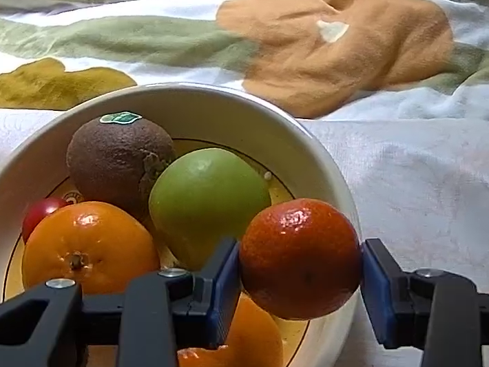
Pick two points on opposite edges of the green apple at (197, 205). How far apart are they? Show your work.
Physical size ≈ 4.8 cm
Opposite edges: (159, 234), (250, 167)
Size in the image = √((250 - 159)² + (234 - 167)²) = 113 px
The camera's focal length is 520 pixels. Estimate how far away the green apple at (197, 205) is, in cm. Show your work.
Distance = focal length × physical size / size in the image = 520 × 4.8 / 113 = 22.1 cm
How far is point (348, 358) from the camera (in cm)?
20.3
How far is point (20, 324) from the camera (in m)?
0.077
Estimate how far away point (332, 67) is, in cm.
55.6
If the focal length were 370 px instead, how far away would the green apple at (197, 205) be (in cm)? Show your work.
Distance = focal length × physical size / size in the image = 370 × 4.8 / 113 = 15.7 cm
